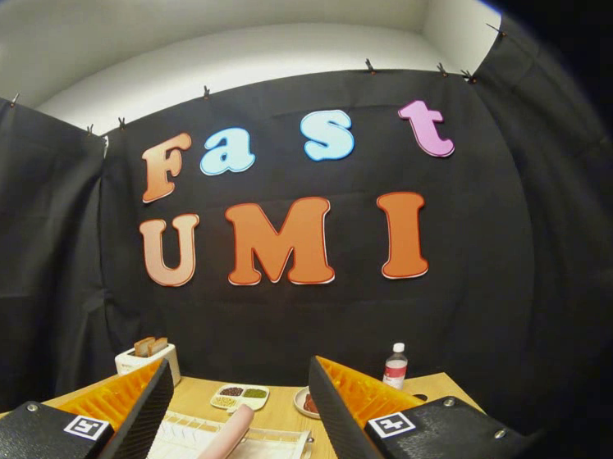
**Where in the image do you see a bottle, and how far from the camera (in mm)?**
395,365, 555mm

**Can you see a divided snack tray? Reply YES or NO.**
YES

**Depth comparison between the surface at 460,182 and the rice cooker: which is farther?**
This photo doesn't show any rice cooker.

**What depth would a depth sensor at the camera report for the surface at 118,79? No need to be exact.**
It's about 1397mm away.

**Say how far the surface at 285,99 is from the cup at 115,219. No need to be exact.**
The camera can't see the cup from here.

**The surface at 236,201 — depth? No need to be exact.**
Roughly 898mm from the viewpoint.

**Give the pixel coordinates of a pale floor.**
This photo doesn't show any pale floor.

